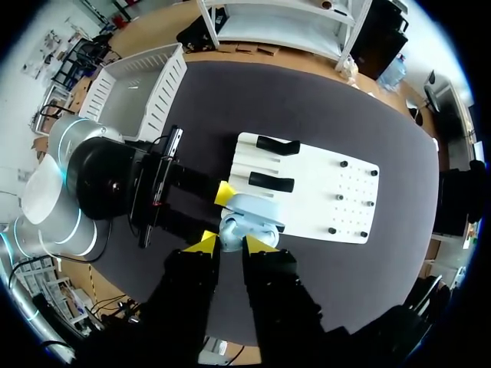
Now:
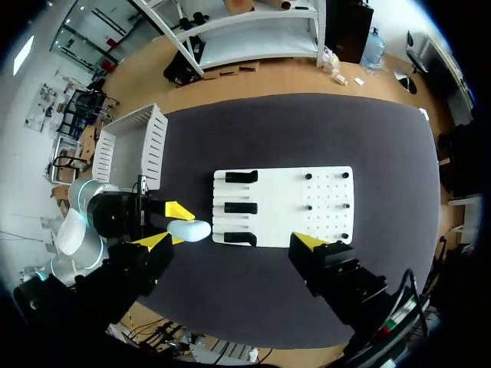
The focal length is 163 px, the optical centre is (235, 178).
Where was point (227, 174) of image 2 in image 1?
[260, 138]
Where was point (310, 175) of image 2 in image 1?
[346, 163]
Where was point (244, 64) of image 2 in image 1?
[263, 47]
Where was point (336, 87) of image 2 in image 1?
hidden
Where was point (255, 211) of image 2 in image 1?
[290, 189]
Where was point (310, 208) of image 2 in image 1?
[341, 198]
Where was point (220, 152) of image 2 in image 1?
[249, 114]
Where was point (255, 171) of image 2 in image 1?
[295, 142]
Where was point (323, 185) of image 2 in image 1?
[354, 178]
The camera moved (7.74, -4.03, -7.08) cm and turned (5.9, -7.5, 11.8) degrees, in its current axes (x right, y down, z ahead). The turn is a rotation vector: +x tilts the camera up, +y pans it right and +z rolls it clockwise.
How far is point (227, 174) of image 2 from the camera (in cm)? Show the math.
Same point in image 1: (260, 138)
Lens distortion: small
Without the rotation = (260, 138) rotated by (-5.9, 7.5, -11.8) degrees = (274, 148)
Shift in x = 274 - 227 = 47 px
Pixels from centre = 274 - 235 = 39 px
Depth = (focal length × move right - pixels from centre × move ahead) / shift = (163 × 7.74 - 39 × (-7.08)) / 47 = (1261.62 - (-276.12)) / 47 = 1537.74 / 47 = 32.7 cm
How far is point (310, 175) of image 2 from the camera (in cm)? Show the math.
Same point in image 1: (346, 163)
Lens distortion: too large to triangulate
Estimated depth ≈ 28.8 cm
